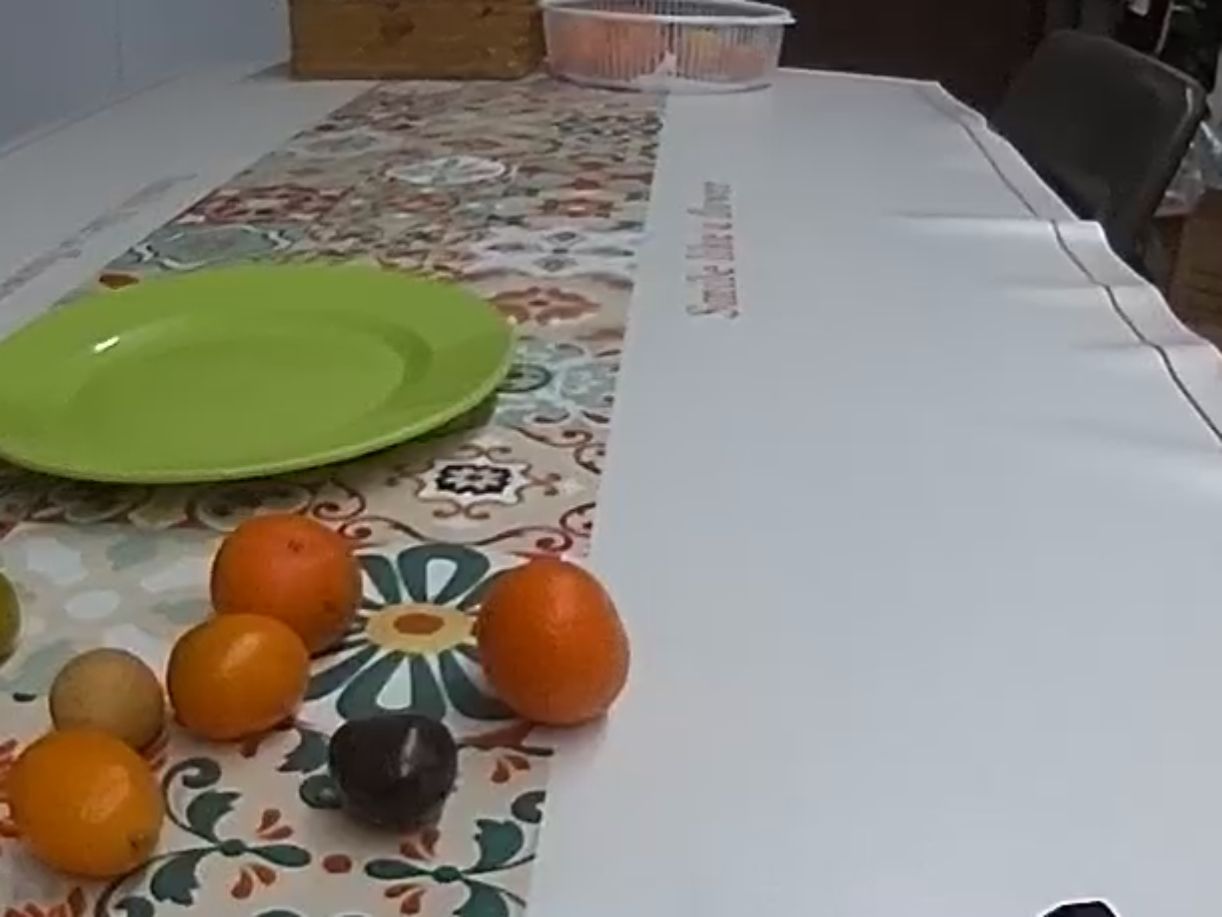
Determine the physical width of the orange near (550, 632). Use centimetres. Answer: 3.4 centimetres.
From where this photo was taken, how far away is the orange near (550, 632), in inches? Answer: 11.2 inches.
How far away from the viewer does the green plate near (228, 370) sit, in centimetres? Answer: 49.0 centimetres.
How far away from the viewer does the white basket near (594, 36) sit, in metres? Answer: 1.136 metres.
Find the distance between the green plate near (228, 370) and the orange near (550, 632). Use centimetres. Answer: 25.7 centimetres.
